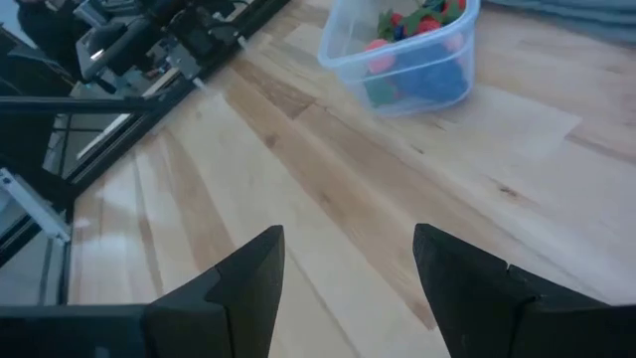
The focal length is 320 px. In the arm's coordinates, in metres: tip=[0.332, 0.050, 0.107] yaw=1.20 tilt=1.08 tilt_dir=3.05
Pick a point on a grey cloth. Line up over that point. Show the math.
Grey cloth: at (601, 18)
Where the gripper would land: (430, 321)
Error right in the image ≈ 0.172 m
Error up in the image ≈ 0.197 m
Image right, in the arm's axes = (cos(yaw), sin(yaw)) = (cos(1.20), sin(1.20)) = (0.362, 0.932)
Image up, in the arm's axes = (-sin(yaw), cos(yaw)) = (-0.932, 0.362)
Move = error right * image right + error up * image up = 0.172 * (0.362, 0.932) + 0.197 * (-0.932, 0.362) = (-0.121, 0.232) m
Target = tip + move = (0.332, 0.050) + (-0.121, 0.232) = (0.211, 0.282) m
Length of the move = sqrt((-0.121)^2 + 0.232^2) = 0.262 m
Lined up to begin with (within 0.02 m)? 0.262 >= 0.02, so no
